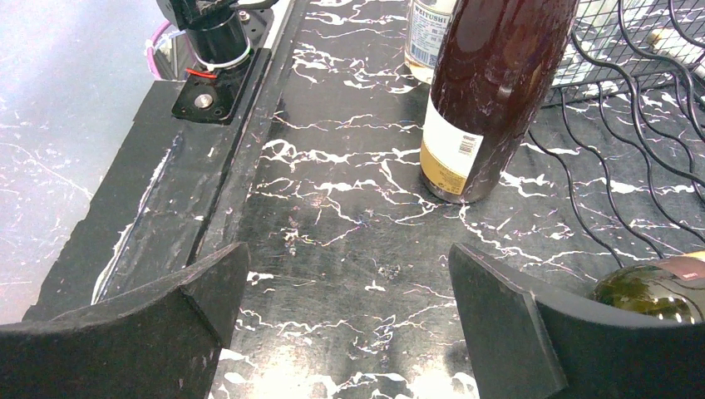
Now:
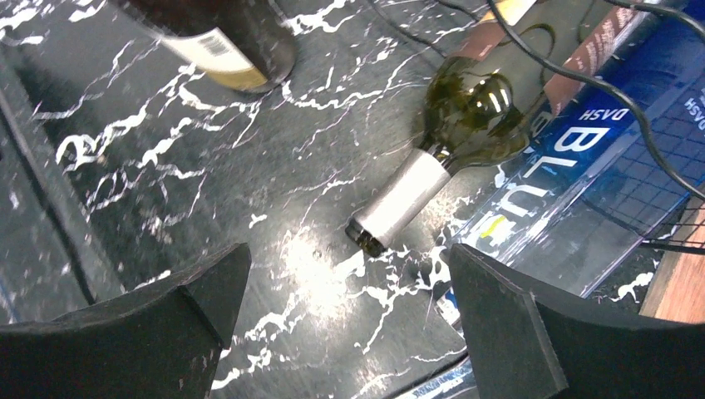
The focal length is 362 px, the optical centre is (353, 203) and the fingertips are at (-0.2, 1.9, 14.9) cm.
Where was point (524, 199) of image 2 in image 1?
out of view
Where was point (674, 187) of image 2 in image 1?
out of view
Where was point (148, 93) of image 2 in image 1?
[359, 149]
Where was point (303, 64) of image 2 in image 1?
[487, 202]
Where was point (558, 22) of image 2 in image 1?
out of view
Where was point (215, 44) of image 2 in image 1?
[469, 144]
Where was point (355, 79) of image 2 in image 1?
[524, 238]
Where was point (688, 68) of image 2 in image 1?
out of view
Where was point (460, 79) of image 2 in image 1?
[645, 285]
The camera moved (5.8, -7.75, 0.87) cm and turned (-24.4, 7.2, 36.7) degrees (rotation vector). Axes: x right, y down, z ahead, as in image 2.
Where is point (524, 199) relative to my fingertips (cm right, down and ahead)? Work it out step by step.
Same point in image 1: out of view, so can't triangulate
Depth by eye ≈ 21.1 cm
Right of the camera = (x - centre x) × depth / focal length = (524 - 353) × 21.1 / 362 = 10.0 cm
Down from the camera = (y - centre y) × depth / focal length = (199 - 203) × 21.1 / 362 = -0.2 cm
From the fingertips = (right, down, depth) - fingertips = (10.0, -0.2, 21.1) - (-0.2, 1.9, 14.9) = (10.2, -2.1, 6.2) cm
Between the fingers? no
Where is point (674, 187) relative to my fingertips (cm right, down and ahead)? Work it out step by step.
Same point in image 1: out of view, so can't triangulate
Depth by eye ≈ 19.6 cm
Right of the camera ≈ 17.7 cm
Down from the camera ≈ -0.9 cm
From the fingertips = (right, down, depth) - fingertips = (17.7, -0.9, 19.6) - (-0.2, 1.9, 14.9) = (17.9, -2.8, 4.7) cm
Between the fingers? no
